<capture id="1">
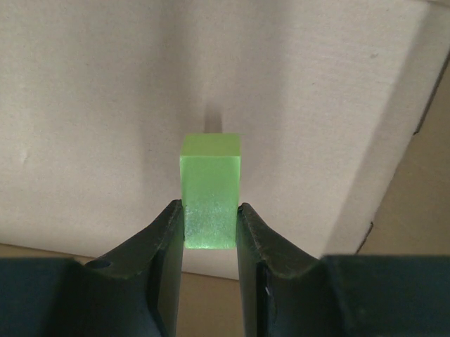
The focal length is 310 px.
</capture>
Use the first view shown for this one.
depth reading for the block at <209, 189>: 13.1 centimetres
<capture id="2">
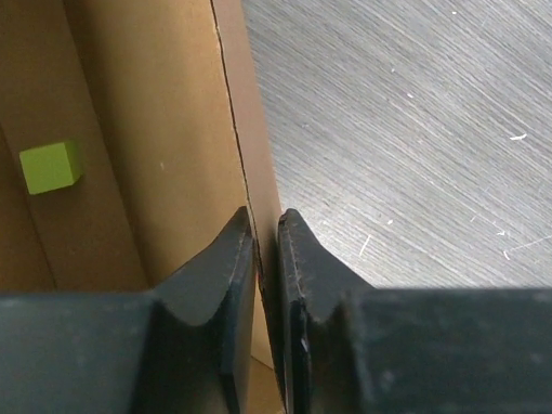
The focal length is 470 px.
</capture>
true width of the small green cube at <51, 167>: 3.2 centimetres
